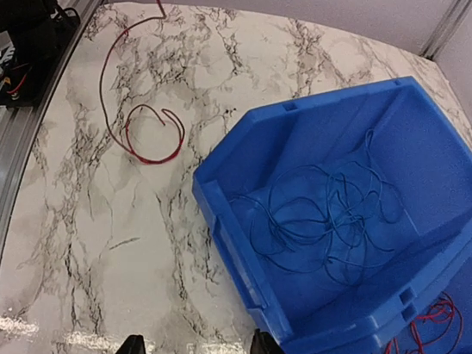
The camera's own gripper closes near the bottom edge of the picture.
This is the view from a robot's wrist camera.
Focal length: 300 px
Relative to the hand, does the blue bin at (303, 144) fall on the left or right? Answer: right
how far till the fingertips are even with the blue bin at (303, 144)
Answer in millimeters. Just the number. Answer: 170
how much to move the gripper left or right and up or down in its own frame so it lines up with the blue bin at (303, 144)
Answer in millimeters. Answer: right: 90, up: 25
